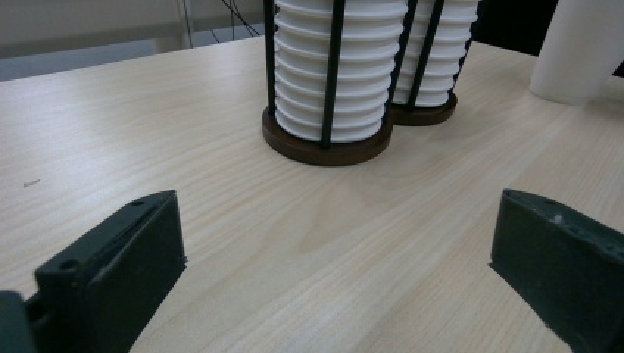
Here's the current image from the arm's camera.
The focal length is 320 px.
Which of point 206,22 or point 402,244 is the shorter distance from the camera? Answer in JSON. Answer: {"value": "point 402,244"}
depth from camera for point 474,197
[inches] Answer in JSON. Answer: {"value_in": 8.5}
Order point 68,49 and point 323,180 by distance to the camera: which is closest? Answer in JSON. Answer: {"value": "point 323,180"}
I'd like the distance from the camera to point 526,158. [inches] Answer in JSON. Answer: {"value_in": 10.2}
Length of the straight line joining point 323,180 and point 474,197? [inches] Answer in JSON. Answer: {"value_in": 4.1}
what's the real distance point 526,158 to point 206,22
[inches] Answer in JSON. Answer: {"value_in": 60.3}
